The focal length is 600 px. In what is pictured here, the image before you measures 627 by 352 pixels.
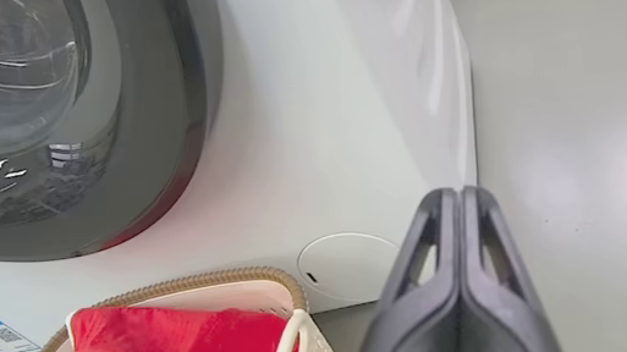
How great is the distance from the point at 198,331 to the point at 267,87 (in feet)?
0.73

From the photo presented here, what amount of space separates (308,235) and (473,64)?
0.50 meters

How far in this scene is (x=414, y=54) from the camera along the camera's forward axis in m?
0.57

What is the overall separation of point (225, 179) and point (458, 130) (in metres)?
0.28

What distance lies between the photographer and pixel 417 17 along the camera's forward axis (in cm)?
61.9

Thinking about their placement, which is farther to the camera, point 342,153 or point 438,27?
point 438,27

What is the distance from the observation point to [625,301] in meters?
0.52

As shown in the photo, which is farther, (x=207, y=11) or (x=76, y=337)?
(x=76, y=337)

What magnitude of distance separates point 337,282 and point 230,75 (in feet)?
0.84

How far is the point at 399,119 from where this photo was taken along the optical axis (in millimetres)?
470

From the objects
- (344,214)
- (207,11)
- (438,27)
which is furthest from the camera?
(438,27)

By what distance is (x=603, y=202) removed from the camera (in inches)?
24.31

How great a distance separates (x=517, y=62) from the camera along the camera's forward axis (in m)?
0.89

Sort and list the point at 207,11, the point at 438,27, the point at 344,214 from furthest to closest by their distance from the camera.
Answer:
1. the point at 438,27
2. the point at 344,214
3. the point at 207,11

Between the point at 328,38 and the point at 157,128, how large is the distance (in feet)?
0.45

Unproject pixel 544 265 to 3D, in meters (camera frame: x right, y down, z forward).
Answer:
(0.237, 0.094, 0.597)

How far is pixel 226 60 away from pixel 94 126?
119mm

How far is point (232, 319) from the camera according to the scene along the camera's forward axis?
552mm

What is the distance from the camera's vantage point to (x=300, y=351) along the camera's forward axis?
491mm

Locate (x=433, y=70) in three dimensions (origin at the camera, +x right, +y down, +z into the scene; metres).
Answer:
(0.125, -0.113, 0.627)

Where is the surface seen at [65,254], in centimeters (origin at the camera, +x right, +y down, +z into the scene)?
(-21.6, 6.9, 58.8)

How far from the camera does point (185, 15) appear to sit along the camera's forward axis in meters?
0.38
